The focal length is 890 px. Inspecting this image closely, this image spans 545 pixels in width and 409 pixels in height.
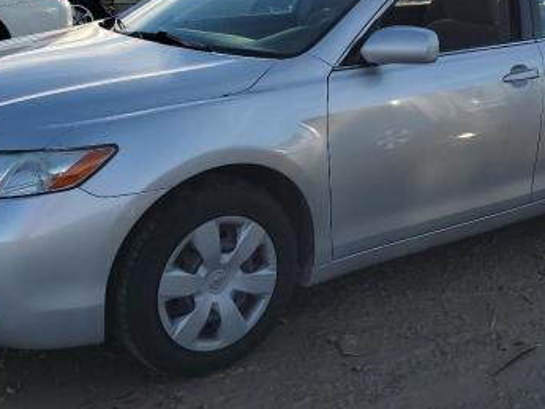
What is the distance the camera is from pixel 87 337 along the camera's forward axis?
9.87 ft

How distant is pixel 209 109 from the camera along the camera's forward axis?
10.1 feet

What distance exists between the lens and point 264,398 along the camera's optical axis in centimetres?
319

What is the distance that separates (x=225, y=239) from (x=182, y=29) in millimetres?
1161

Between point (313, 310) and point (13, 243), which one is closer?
point (13, 243)

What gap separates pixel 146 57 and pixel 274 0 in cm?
73

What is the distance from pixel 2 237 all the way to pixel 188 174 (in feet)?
2.07

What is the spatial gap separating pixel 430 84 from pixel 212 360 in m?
1.44

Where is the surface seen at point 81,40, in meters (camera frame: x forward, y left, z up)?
(3.98, 0.86, 0.74)

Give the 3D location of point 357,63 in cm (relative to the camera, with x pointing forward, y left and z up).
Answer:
(349, -34, 56)

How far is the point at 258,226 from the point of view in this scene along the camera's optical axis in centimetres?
325

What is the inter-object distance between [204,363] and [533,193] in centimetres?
191

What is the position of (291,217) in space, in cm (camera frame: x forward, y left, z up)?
(343, -7, -5)

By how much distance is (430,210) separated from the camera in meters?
3.80

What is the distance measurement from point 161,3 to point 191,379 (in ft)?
6.34

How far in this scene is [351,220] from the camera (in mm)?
3534

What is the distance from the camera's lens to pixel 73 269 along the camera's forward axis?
9.46 feet

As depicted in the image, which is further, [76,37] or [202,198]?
[76,37]

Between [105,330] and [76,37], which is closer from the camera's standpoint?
[105,330]

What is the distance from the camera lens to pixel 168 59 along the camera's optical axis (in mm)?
3492

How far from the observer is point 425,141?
365 centimetres
